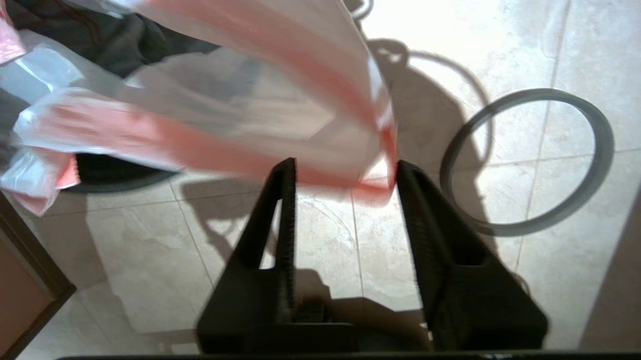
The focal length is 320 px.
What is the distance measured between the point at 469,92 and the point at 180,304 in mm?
694

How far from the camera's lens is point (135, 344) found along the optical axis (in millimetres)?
769

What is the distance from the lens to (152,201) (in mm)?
570

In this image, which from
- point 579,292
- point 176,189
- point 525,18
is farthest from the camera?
point 579,292

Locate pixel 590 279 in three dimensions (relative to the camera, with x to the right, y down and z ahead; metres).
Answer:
(0.533, 0.196, 0.630)

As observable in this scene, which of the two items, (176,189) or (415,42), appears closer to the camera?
(415,42)

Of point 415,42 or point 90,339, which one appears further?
point 90,339

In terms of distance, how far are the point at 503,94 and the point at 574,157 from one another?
17.1 cm

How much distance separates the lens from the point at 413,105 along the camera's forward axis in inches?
18.55

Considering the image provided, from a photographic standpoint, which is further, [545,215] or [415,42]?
[545,215]

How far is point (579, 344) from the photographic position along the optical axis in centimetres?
72.2

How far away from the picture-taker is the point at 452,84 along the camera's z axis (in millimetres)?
455

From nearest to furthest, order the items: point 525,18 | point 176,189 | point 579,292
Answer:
1. point 525,18
2. point 176,189
3. point 579,292

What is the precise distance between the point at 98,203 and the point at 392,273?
0.562m

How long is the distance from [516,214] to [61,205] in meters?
0.812

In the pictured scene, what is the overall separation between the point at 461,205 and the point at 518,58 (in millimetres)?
243

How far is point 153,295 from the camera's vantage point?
688mm

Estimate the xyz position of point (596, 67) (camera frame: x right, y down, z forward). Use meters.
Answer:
(0.380, -0.156, 0.439)

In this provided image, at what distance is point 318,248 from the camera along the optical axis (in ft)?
2.002

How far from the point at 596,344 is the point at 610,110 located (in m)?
0.574

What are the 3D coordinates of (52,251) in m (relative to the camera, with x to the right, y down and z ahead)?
(-0.533, 0.142, 0.640)

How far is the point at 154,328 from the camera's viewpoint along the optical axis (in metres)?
0.740

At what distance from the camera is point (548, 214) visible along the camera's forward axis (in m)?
0.558
